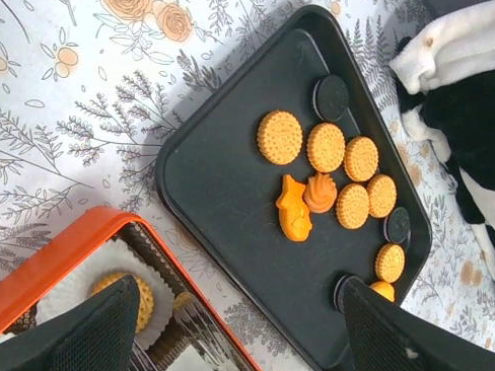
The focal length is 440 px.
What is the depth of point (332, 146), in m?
0.436
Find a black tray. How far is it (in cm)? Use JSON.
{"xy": [218, 178], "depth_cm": 37.3}
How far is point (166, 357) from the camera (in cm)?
31.7
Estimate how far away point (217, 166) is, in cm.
37.1
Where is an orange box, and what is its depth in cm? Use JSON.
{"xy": [104, 223], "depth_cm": 27.4}
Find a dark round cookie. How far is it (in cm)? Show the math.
Location: (331, 89)
Endpoints: (330, 75), (330, 121)
Size in the image = 121 − 75 = 46 px
Actual size ≈ 4.3 cm
Distance from the camera = focal length × actual size ÷ size in the image = 440 × 4.3 ÷ 46 = 41.1 cm
